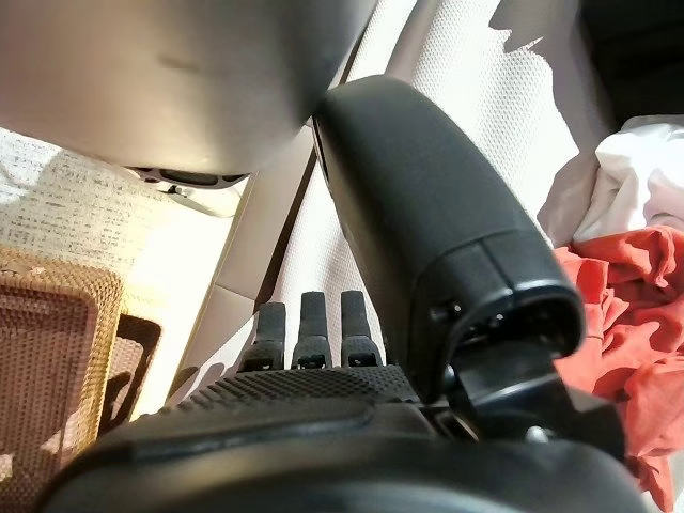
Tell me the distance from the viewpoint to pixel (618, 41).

Approximately 9.4 inches.

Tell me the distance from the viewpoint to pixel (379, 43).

Approximately 10.9 inches.

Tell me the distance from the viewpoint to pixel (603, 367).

Approximately 9.3 inches.

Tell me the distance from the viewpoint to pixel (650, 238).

Approximately 9.2 inches.

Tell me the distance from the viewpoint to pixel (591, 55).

Approximately 10.0 inches.

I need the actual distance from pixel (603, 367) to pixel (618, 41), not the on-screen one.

approx 9.6 inches

